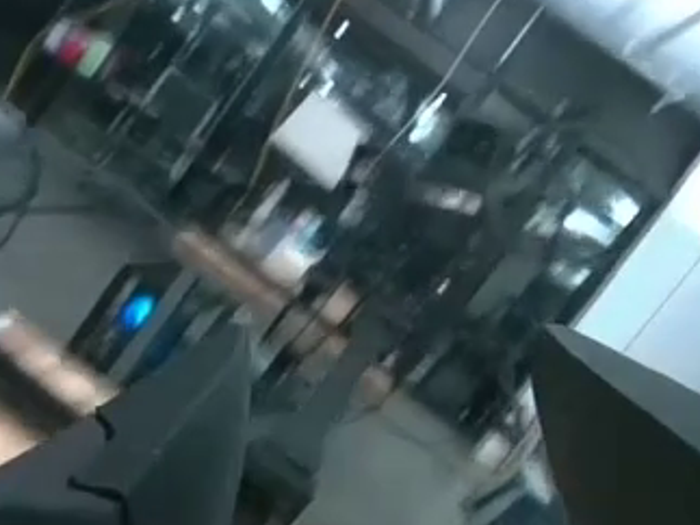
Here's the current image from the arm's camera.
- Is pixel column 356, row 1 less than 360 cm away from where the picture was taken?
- no
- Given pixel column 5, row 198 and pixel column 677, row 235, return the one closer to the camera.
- pixel column 5, row 198
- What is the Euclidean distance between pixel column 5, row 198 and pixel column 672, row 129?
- roughly 419 cm
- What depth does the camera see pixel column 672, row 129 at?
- roughly 479 cm
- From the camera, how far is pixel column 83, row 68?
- roughly 439 cm
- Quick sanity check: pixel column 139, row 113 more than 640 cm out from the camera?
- no
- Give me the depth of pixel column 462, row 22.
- roughly 478 cm
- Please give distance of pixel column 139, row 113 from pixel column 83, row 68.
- roughly 50 cm
